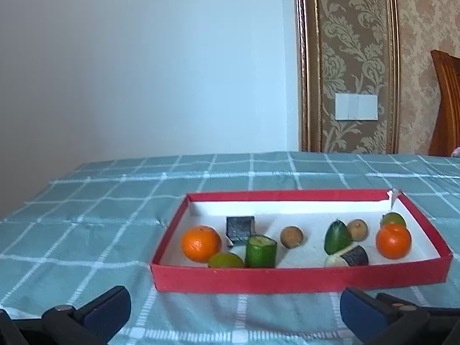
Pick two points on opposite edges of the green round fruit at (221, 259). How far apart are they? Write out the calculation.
True size ≈ 3.3 cm
Endpoints: (208, 260), (242, 259)
Size in the image = √((242 − 208)² + (260 − 259)²) = 34 px
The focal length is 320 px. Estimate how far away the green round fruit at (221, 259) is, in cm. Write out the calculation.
Distance = focal length × true size / size in the image = 320 × 3.3 / 34 = 31.1 cm
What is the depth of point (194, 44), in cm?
87.8
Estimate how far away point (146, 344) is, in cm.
24.3
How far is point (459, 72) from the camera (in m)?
0.983
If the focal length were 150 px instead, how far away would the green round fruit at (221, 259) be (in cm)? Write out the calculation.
Distance = focal length × true size / size in the image = 150 × 3.3 / 34 = 14.6 cm
